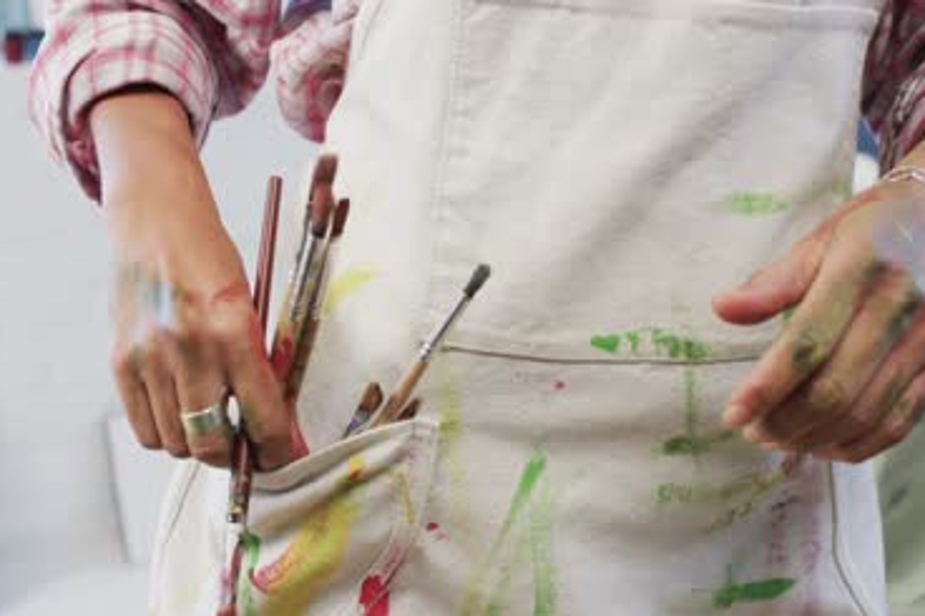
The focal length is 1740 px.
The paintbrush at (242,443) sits 32.2 inches from the camera.
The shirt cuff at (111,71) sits 34.6 inches from the camera.
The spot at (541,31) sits 33.8 inches from the camera.
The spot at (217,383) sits 31.6 inches from the camera.
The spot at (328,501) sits 33.6 inches from the camera.
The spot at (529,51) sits 33.8 inches from the camera.
